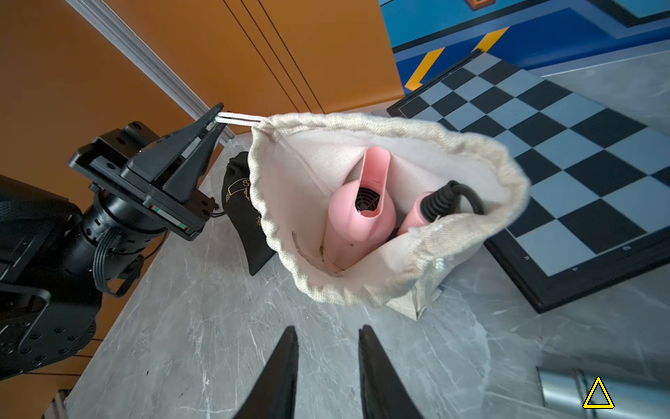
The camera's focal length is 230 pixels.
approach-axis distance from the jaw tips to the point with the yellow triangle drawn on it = 2.7 cm
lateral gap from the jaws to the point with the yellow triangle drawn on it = 18.0 cm right
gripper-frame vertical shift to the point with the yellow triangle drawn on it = 8.6 cm down
